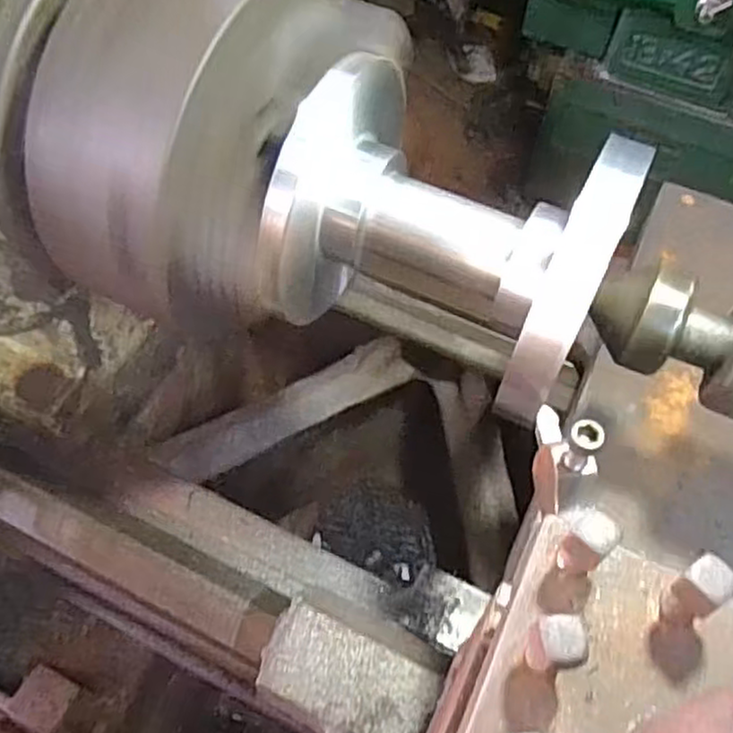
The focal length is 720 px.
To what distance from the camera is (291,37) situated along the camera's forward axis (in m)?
0.398

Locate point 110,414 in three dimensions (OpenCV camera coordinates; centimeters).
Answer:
(-23.0, 4.3, 64.6)

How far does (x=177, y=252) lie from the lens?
1.228 ft

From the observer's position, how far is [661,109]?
1.706 m

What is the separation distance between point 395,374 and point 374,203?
35.2 centimetres

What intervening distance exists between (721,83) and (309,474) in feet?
4.565

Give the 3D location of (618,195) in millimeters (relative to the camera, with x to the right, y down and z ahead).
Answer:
(116, -79, 331)

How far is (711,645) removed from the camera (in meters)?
0.244

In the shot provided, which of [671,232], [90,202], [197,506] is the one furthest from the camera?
[671,232]

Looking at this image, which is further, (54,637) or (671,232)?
(54,637)

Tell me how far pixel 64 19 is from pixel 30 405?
0.324m

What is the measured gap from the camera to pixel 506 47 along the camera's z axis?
2.390 metres

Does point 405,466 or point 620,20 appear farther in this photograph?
point 620,20

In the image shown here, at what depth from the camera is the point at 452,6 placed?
2560mm

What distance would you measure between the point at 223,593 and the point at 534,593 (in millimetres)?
312

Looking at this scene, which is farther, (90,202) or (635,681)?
(90,202)

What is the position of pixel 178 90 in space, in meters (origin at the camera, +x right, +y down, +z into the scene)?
(-0.089, -0.131, 0.340)

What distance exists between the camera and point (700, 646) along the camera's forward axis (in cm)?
24.4

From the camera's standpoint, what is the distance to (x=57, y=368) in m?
0.585

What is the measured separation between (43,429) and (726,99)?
5.390 ft

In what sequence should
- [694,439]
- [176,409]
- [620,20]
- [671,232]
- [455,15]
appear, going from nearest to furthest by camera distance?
[694,439] < [671,232] < [176,409] < [620,20] < [455,15]

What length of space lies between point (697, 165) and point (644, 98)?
209 mm

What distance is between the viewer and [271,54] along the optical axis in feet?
1.275
